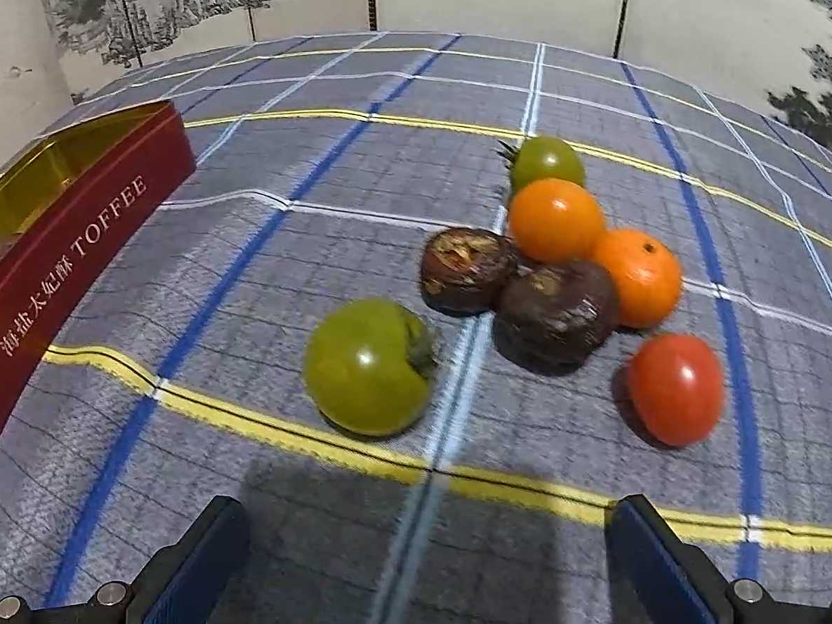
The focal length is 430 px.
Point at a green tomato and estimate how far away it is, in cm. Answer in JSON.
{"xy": [367, 367], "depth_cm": 10.7}
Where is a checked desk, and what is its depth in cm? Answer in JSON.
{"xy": [292, 601], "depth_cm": 9.9}
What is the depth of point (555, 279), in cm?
12.9
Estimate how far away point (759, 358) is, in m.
0.142
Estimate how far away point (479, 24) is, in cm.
64.6
